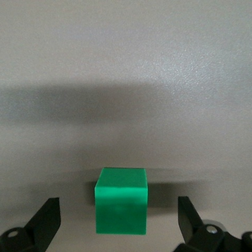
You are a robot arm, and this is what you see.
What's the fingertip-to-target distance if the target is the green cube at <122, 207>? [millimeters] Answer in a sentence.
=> Right now, the green cube at <122, 207> is 29 millimeters from the gripper tips.
